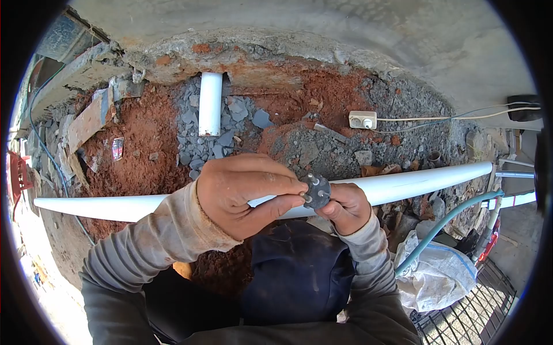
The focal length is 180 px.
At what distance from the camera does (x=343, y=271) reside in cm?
21.8

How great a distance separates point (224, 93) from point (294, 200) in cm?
72.2

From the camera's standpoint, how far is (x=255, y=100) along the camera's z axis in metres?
0.805

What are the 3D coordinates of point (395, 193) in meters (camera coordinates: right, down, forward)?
(0.407, 0.069, 0.520)

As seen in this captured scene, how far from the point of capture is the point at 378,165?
56.8 centimetres

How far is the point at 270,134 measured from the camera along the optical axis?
631mm

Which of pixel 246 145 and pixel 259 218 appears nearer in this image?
pixel 259 218

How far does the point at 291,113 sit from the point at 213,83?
0.397 meters

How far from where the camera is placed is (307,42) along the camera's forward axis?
15.94 inches

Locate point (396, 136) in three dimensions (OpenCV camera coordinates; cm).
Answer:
(44.4, -14.0, 54.8)

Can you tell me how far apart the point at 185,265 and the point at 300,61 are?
0.838 m

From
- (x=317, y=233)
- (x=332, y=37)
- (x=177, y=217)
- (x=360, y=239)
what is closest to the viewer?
(x=177, y=217)

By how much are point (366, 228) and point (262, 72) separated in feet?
1.939

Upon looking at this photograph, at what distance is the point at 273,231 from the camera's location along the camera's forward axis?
32.6 centimetres

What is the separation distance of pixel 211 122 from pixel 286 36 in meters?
0.411

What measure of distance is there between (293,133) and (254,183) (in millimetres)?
461

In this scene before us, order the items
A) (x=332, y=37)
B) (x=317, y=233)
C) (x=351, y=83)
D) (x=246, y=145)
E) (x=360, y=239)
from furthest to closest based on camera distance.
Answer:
1. (x=246, y=145)
2. (x=351, y=83)
3. (x=332, y=37)
4. (x=317, y=233)
5. (x=360, y=239)

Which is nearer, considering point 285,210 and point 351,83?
point 285,210

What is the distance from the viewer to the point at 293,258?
0.226 meters

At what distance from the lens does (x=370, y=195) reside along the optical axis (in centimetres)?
54.7

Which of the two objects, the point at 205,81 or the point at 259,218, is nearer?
the point at 259,218

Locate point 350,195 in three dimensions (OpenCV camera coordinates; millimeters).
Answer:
(89, 27, 204)

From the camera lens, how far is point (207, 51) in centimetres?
39.5
